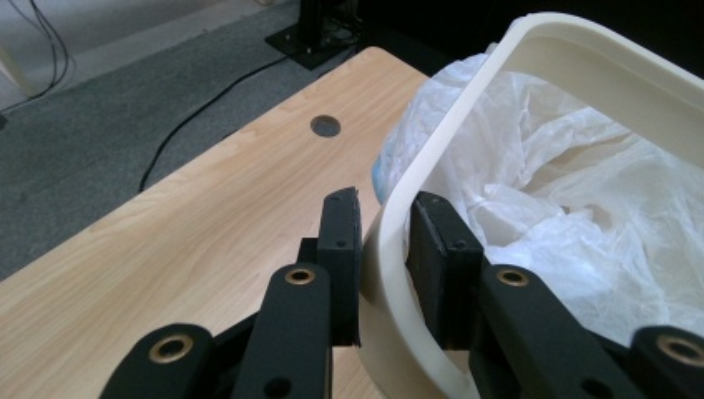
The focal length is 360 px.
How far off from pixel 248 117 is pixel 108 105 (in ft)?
1.706

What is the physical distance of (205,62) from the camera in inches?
62.61

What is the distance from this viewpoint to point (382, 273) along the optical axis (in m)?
0.084

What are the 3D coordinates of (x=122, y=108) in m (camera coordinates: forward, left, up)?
(1.368, 0.879, 0.347)

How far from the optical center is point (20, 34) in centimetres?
147.2

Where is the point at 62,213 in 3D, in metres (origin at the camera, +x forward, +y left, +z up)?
(1.103, 0.894, -0.043)

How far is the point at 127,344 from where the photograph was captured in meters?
0.364

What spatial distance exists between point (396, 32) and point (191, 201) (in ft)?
4.555

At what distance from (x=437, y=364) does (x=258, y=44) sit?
187.8cm

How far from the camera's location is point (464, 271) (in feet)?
0.249

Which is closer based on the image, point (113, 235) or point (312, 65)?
point (113, 235)

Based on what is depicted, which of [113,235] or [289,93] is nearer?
[113,235]

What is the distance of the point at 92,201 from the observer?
114.2cm

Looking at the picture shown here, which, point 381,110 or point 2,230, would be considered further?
point 2,230

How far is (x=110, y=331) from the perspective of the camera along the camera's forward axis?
368 mm

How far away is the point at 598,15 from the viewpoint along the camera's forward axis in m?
1.061

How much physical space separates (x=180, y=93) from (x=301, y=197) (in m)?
1.227
